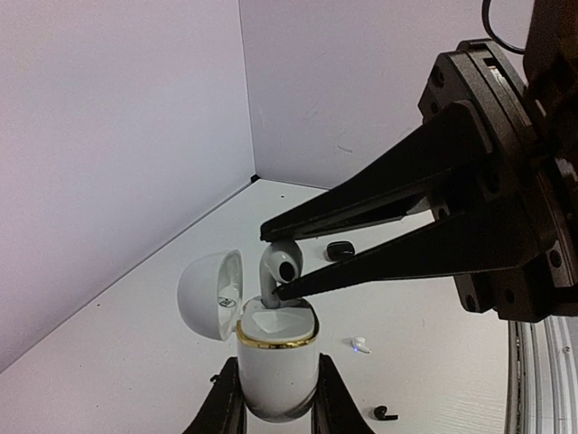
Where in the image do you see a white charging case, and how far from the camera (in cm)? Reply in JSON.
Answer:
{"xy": [275, 367], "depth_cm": 6.7}

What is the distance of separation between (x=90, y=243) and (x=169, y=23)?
495 mm

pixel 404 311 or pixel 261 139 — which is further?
pixel 261 139

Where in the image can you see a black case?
(340, 250)

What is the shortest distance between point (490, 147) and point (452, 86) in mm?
26

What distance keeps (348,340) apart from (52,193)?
0.542m

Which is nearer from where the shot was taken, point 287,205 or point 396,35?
point 396,35

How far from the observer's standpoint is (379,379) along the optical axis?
0.352 meters

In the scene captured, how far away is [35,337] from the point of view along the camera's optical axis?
41.9 cm

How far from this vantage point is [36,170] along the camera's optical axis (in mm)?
398

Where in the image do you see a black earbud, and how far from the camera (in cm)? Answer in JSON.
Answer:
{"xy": [385, 415], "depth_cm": 30.3}

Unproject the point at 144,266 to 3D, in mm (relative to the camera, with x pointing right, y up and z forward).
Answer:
(-290, -116, 605)

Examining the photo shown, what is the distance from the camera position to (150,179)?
632 mm

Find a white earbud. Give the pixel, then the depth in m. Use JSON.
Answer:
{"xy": [282, 266], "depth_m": 0.100}

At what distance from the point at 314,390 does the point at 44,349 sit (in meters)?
0.571

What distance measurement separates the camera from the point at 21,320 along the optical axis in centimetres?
39.3

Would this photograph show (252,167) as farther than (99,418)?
Yes

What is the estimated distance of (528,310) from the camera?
7.9 cm

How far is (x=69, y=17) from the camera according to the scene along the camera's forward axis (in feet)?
1.204

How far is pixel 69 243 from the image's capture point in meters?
0.478

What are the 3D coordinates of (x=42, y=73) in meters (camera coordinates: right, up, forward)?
(-0.388, 0.225, 0.363)
